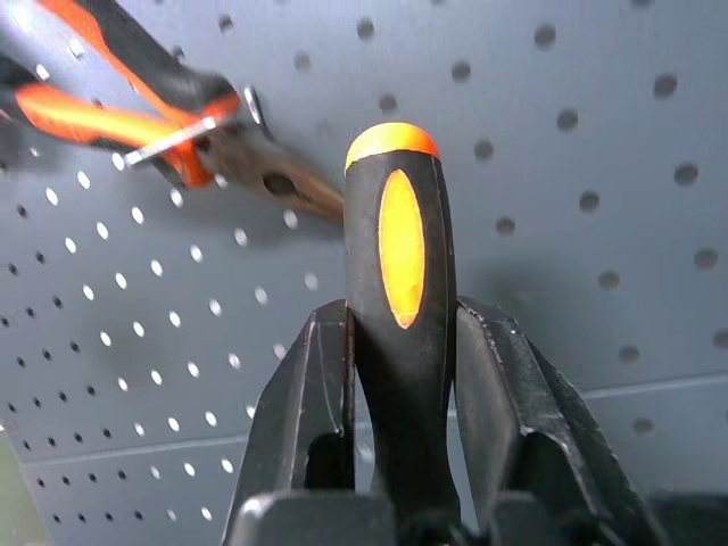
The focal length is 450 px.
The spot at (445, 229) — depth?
9.4cm
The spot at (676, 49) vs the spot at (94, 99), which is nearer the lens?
the spot at (676, 49)
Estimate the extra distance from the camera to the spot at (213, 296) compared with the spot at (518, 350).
11.8cm
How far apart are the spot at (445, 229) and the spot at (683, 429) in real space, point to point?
12.5cm
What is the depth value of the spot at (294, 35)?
16.0cm
